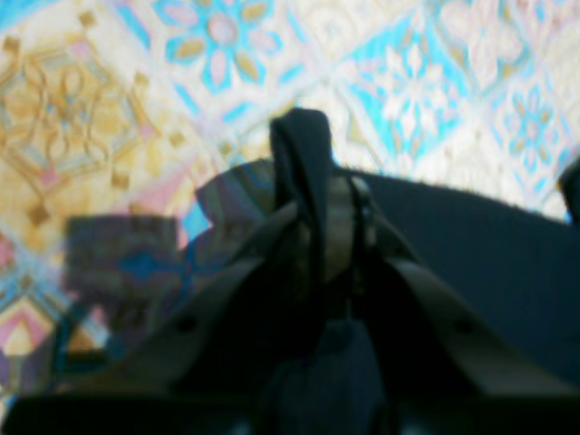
Can you tell me which is farther away, the spot at 121,383 or the T-shirt at 515,254? -> The T-shirt at 515,254
Can you tell me which is farther away, the spot at 199,333 or the spot at 534,154? -> The spot at 534,154
Can you tell me which is farther away, the spot at 221,289 or the spot at 407,97? -> The spot at 407,97
Find the distance between the T-shirt at 515,254 and the spot at 534,154. -> 0.099 m
Find the distance between the spot at 569,64 and the camera. -> 0.274 m
How far off is the spot at 530,179 from whoever took this picture? -> 0.247 m
